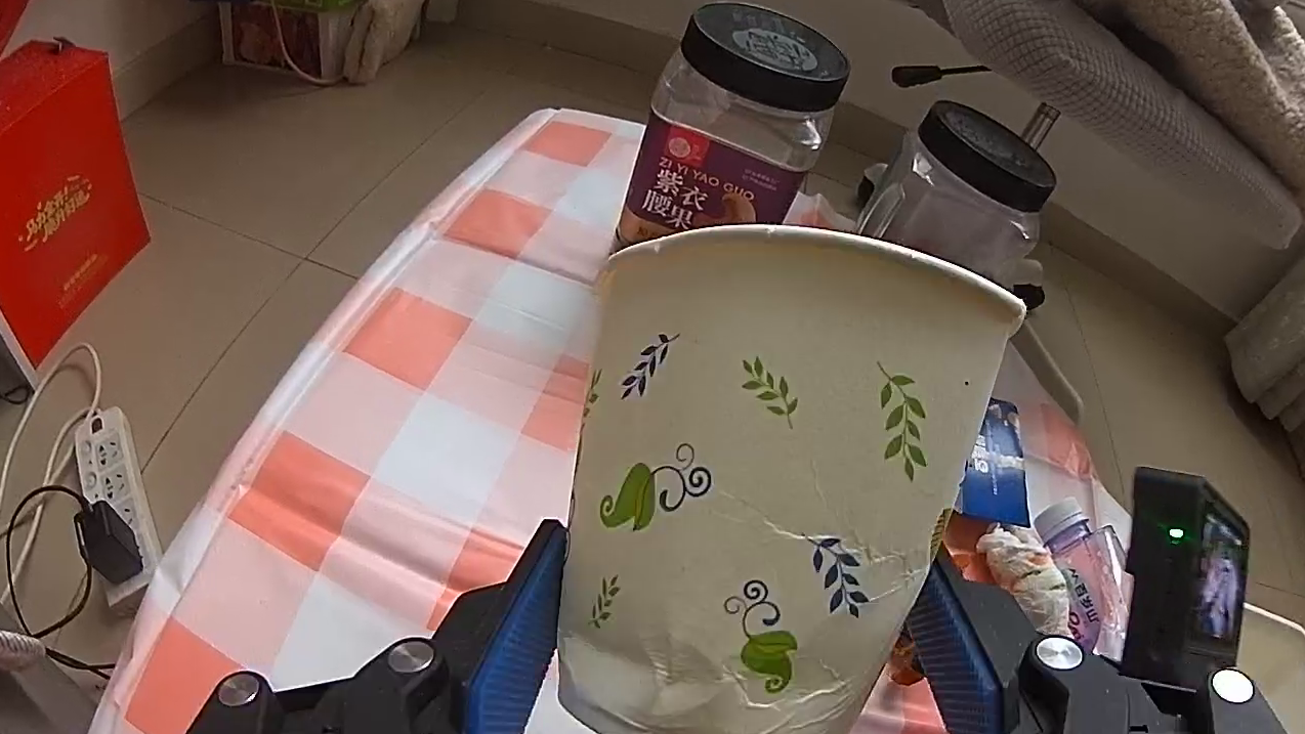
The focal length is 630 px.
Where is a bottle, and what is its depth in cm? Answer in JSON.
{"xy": [750, 87], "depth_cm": 29.4}
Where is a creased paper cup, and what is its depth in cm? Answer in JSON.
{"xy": [790, 392], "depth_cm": 8.6}
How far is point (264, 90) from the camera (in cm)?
81.3
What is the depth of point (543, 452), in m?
0.30
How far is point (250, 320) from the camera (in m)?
0.56
